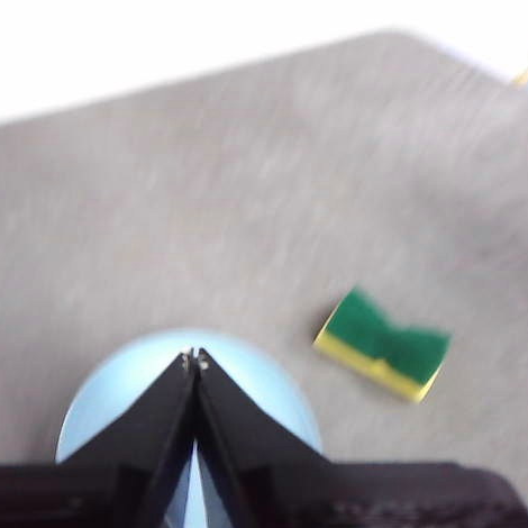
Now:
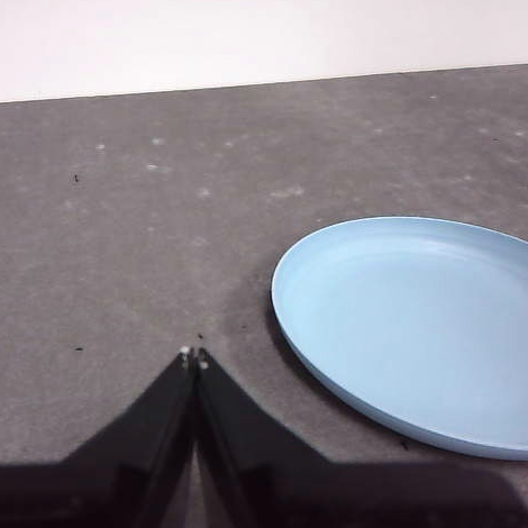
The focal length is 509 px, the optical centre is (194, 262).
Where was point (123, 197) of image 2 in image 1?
out of view
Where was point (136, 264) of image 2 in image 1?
out of view
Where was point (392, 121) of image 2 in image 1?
[164, 164]
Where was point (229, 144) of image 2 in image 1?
[13, 222]
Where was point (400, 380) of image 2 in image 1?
hidden
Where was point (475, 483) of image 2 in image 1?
on the gripper
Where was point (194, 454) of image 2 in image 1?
on the gripper
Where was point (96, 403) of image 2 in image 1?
out of view
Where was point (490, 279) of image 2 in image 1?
hidden
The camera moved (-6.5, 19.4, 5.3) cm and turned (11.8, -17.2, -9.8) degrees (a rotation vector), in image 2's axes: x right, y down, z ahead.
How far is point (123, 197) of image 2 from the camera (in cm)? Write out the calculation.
In image 1: out of view, so can't triangulate
Depth ≈ 47.0 cm
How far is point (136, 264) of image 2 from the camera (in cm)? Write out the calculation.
In image 1: out of view, so can't triangulate
Depth ≈ 37.8 cm
